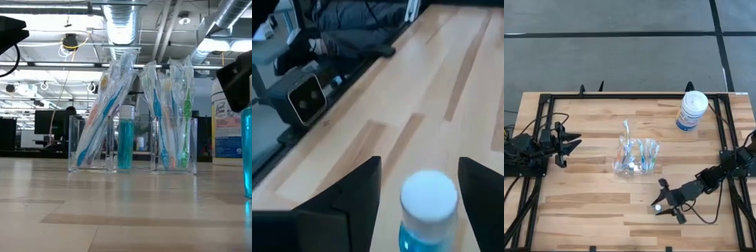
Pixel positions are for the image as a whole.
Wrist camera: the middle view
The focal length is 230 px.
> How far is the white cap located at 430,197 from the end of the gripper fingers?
27 millimeters
